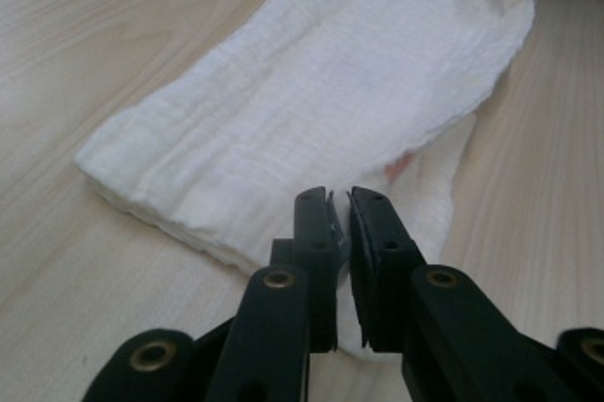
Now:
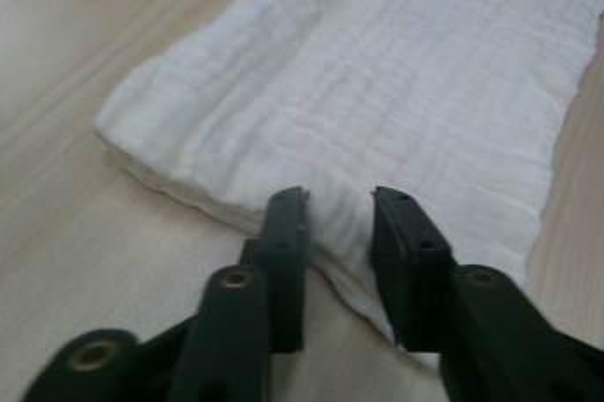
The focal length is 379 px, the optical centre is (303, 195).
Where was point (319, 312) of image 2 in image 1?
hidden
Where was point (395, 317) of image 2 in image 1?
on the gripper
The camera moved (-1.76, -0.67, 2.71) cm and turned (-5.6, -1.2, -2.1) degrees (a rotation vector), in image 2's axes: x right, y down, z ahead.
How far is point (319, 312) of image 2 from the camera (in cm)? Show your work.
Same point in image 1: hidden, so can't triangulate
Depth by eye ≈ 10.8 cm
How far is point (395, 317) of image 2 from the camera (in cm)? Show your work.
Same point in image 1: it moves with the camera, so can't triangulate
Depth by eye ≈ 7.9 cm
